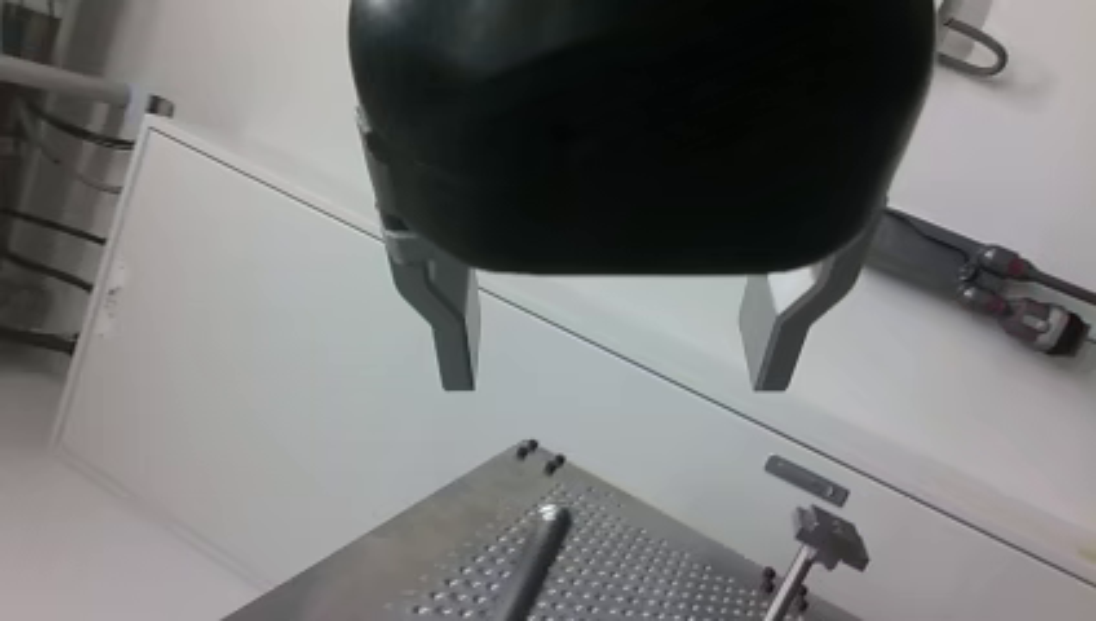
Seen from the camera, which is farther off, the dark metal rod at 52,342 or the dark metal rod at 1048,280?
Comparing the dark metal rod at 52,342 with the dark metal rod at 1048,280, the object at greater depth is the dark metal rod at 52,342.
